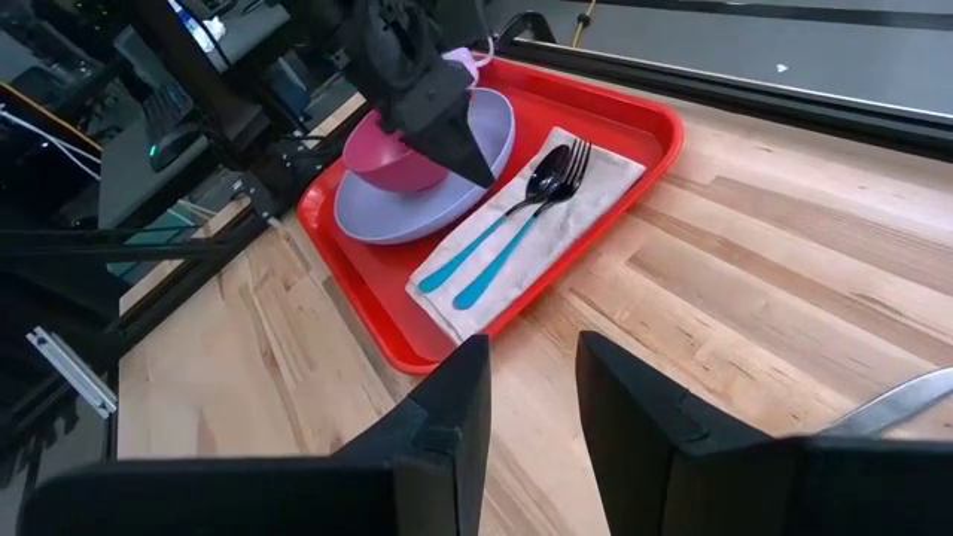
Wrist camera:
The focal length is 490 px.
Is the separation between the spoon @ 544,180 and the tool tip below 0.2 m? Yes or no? no
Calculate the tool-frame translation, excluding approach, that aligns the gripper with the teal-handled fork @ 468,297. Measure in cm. left: 2.8 cm, down: 12.5 cm
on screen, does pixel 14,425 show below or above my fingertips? below
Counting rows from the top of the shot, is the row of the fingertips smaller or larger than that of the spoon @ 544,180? larger
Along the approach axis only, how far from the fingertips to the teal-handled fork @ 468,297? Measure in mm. 312 mm
